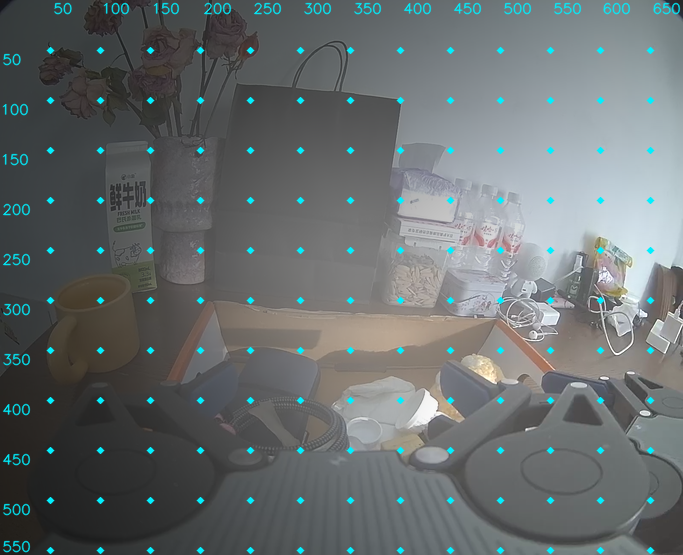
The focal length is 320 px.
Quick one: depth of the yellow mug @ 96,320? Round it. 0.24 m.
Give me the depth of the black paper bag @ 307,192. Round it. 0.46 m.
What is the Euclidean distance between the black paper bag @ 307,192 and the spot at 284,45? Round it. 0.30 m.
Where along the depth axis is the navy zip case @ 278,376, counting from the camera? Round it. 0.28 m.
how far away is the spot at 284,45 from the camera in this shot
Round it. 0.45 m.
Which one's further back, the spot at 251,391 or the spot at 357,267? The spot at 357,267.
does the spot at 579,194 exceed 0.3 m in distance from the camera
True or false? True.
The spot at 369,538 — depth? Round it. 0.04 m.
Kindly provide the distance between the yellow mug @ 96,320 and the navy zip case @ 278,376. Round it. 0.19 m.
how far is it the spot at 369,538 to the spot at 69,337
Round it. 0.31 m.
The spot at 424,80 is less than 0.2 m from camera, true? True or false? False.
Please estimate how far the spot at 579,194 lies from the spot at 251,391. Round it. 0.83 m.
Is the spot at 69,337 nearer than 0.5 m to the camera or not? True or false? True.
